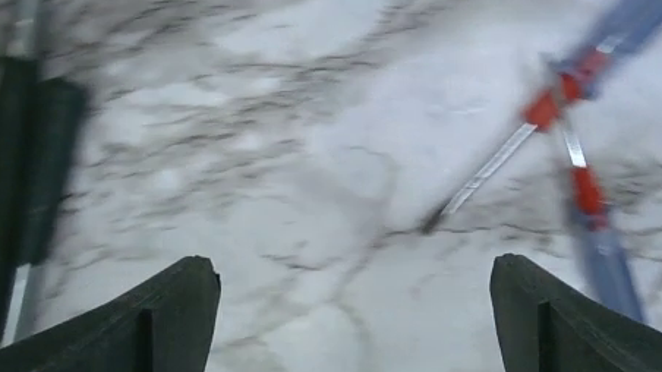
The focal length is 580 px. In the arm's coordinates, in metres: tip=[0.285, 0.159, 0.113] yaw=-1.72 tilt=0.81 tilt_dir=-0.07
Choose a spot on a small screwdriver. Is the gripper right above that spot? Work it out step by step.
Small screwdriver: at (655, 0)
Where the gripper would land: (381, 225)
Offset right in the picture ≈ 0.106 m
Offset up in the picture ≈ 0.089 m
Picture right, in the arm's axes = (cos(yaw), sin(yaw)) = (cos(-1.72), sin(-1.72)) = (-0.149, -0.989)
Picture up, in the arm's axes = (-sin(yaw), cos(yaw)) = (0.989, -0.149)
Move = offset right × picture right + offset up × picture up = 0.106 × (-0.149, -0.989) + 0.089 × (0.989, -0.149) = (0.072, -0.118) m
New position = tip + move = (0.285, 0.159) + (0.072, -0.118) = (0.357, 0.041) m
Distance to move = √(0.072² + (-0.118)²) = 0.138 m
Lined up (within 0.02 m)? 0.138 ≥ 0.02, so no
